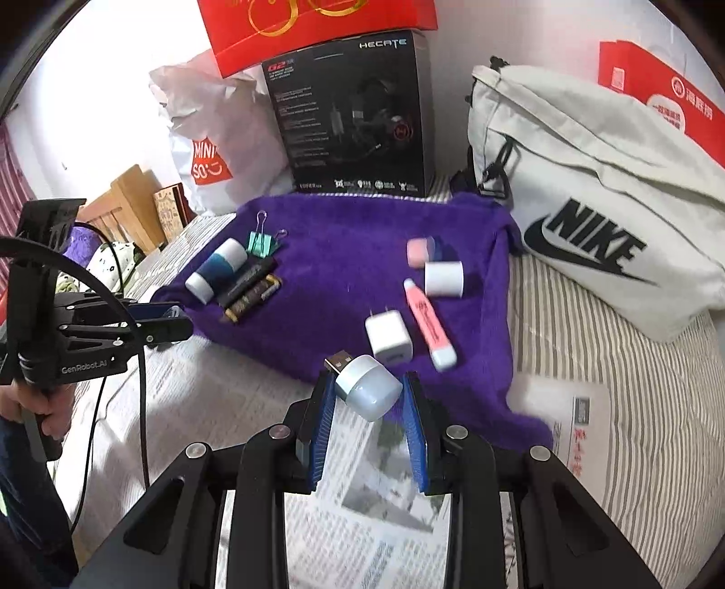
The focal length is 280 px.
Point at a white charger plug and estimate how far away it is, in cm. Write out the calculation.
Pixel: (388, 338)
Edge pixels: (382, 312), (396, 363)
Span in the image = √((396 - 382)² + (363 - 312)²) = 53 px
Physical span ≈ 3.8 cm
Depth = focal length · physical span / span in the image = 280 · 3.8 / 53 = 20.1 cm
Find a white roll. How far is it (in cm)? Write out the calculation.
Pixel: (444, 279)
Edge pixels: (424, 279), (464, 279)
Span in the image = 464 - 424 = 40 px
Physical span ≈ 3.2 cm
Depth = focal length · physical span / span in the image = 280 · 3.2 / 40 = 22.4 cm
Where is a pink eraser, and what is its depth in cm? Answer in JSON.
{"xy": [419, 250], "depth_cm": 25.3}
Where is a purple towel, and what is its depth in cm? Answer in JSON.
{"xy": [354, 272], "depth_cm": 27.0}
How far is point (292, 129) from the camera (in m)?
0.33
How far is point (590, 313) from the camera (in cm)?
20.4
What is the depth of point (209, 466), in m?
0.06
